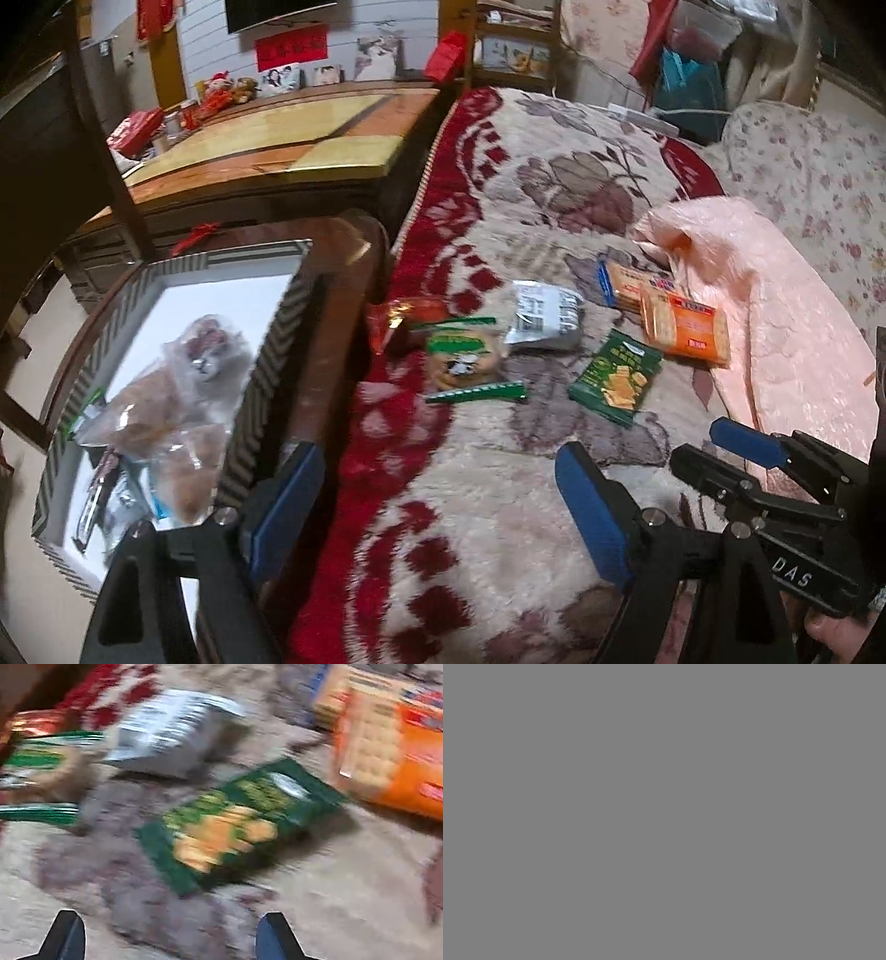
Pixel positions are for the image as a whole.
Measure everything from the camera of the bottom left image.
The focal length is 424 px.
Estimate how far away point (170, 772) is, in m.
0.233
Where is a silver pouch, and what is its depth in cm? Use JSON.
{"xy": [174, 730], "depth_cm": 22.6}
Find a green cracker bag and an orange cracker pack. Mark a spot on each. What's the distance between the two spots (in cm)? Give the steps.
Green cracker bag: pixel (235, 822), depth: about 19.5 cm
Orange cracker pack: pixel (434, 772), depth: about 18.0 cm
Gap across the image: about 10.4 cm
Depth gap = 19.5 - 18.0 = 1.5 cm
Distance = sqrt(gap across the image^2 + depth gap^2) = sqrt(10.4^2 + 1.5^2) = 10.5 cm
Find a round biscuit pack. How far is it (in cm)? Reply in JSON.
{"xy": [44, 766], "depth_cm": 23.9}
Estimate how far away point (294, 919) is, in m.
0.168
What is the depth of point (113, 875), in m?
0.193
